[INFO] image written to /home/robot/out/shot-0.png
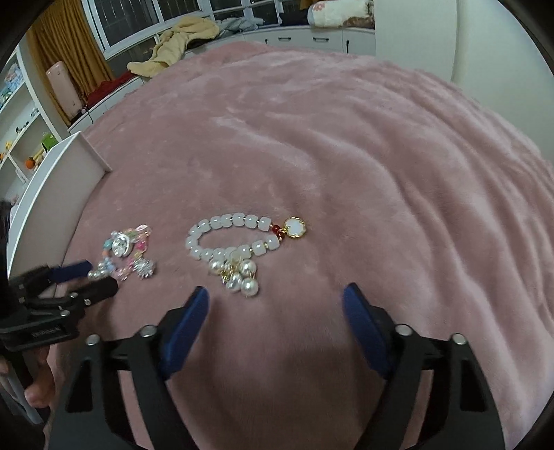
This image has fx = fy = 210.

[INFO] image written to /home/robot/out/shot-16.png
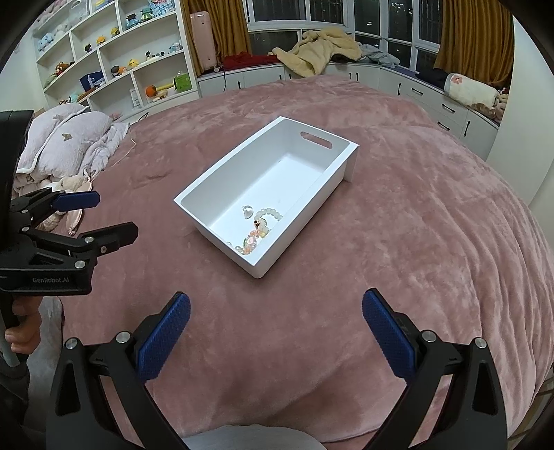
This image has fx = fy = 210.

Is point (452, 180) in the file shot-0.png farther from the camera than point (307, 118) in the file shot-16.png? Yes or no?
no
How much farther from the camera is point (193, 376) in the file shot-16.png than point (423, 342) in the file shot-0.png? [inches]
6.9in
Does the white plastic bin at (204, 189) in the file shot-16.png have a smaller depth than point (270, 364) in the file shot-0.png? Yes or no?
no
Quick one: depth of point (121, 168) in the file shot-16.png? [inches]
~21.4in
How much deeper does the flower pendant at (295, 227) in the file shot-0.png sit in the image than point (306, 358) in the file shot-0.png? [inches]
~2.0in
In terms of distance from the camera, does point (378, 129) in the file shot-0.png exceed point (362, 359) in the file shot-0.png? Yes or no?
yes
